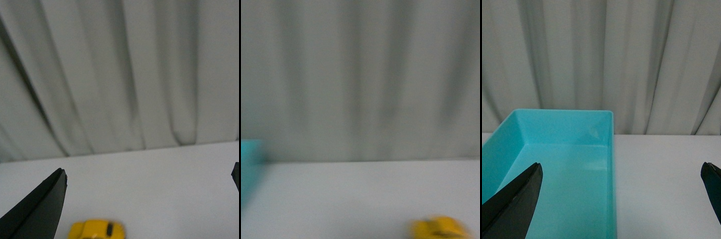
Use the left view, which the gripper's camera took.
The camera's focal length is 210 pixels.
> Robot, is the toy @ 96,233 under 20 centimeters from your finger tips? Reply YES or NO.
NO
